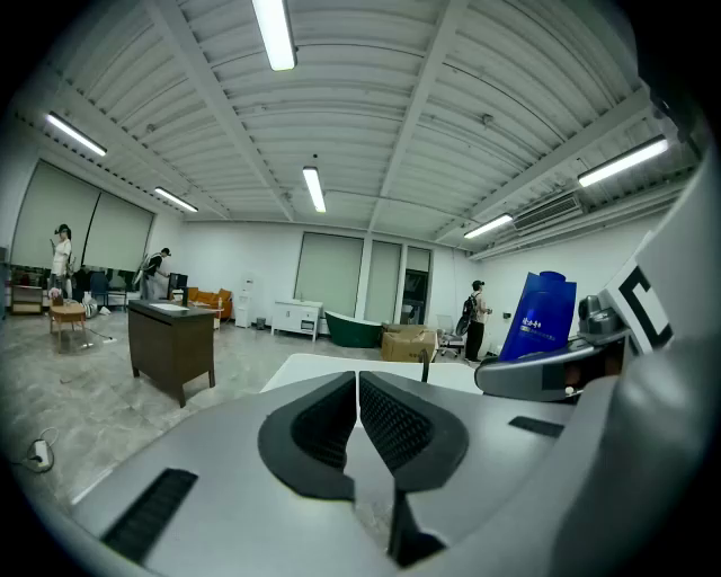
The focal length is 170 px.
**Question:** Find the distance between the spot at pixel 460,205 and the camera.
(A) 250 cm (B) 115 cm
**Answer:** A

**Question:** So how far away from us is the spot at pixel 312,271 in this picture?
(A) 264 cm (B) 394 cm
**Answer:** B

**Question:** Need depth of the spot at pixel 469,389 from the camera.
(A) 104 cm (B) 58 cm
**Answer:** A

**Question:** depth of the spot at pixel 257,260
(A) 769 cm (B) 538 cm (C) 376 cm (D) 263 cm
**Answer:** C

